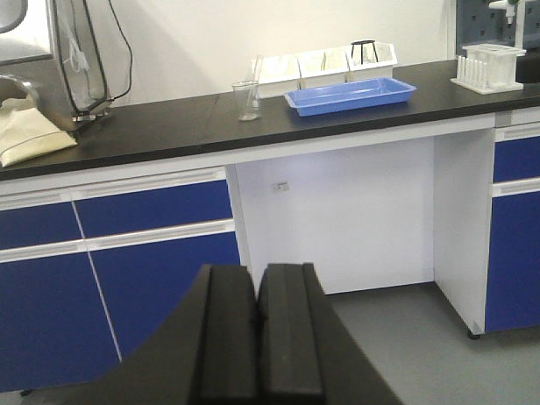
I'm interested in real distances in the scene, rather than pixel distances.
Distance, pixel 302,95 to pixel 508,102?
54.6 centimeters
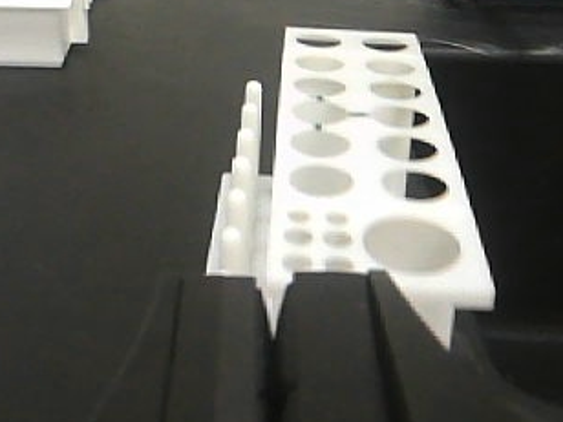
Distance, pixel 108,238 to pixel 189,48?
26.7 centimeters
